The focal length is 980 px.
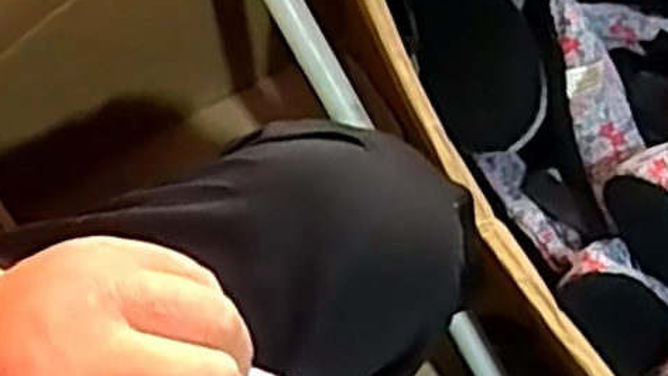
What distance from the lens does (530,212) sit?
2.357 feet

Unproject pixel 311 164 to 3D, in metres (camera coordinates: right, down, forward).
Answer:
(-0.010, -0.010, 0.422)

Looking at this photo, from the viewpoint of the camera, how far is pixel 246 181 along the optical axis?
1.394ft

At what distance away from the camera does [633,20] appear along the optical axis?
2.780 ft

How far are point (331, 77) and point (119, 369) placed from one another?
43.0 centimetres

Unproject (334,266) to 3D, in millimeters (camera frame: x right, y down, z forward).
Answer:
(0, 33, 404)

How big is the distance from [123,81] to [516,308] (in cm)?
39.2

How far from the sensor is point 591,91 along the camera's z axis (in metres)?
0.704

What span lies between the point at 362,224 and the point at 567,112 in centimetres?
36.2

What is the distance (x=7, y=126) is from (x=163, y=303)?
1.847 feet

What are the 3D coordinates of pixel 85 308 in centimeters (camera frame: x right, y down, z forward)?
(-7.4, 3.6, 29.1)

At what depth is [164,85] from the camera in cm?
85.3

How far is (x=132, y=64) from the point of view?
0.824 m

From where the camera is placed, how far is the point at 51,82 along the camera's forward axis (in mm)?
803

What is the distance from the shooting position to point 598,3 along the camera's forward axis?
0.849 m

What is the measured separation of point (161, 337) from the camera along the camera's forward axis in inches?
11.56
